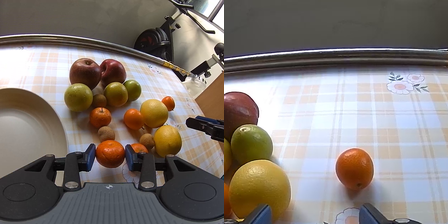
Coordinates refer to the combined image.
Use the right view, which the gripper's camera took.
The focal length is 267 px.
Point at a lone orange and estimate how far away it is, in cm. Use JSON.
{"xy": [354, 168], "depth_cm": 23.8}
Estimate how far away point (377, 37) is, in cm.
133.1
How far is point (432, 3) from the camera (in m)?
1.13
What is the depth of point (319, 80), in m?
0.41
